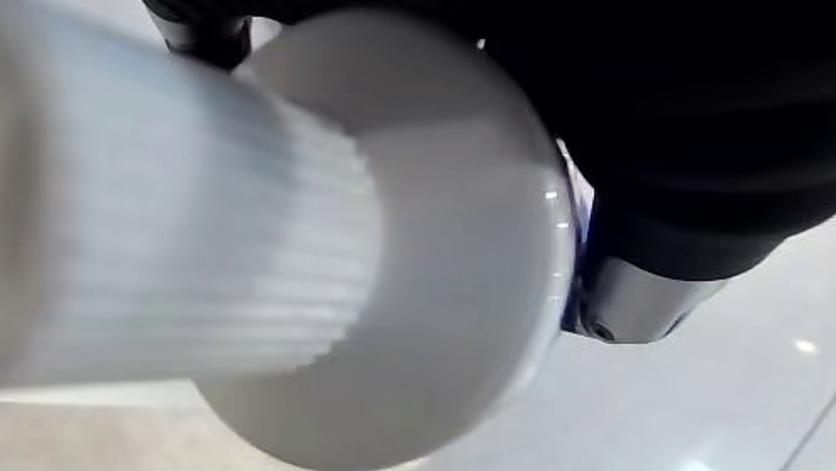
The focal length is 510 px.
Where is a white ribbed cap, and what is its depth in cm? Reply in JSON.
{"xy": [129, 216], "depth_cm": 4.8}
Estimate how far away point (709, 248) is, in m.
0.068
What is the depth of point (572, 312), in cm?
9.5
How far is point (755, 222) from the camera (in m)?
0.061
